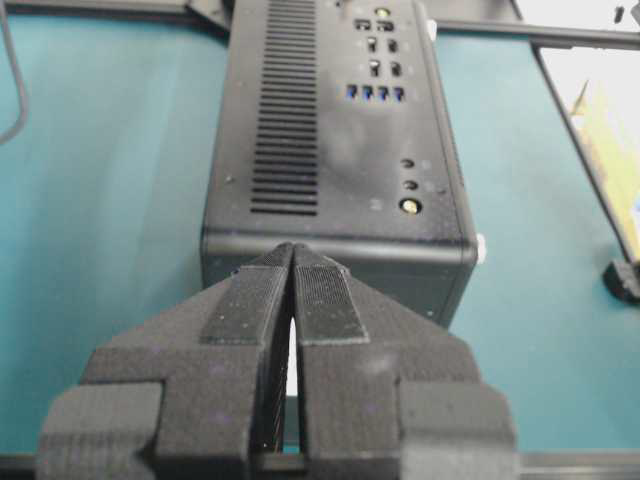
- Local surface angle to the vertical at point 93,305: 90°
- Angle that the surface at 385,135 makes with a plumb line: 89°
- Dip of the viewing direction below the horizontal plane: 49°
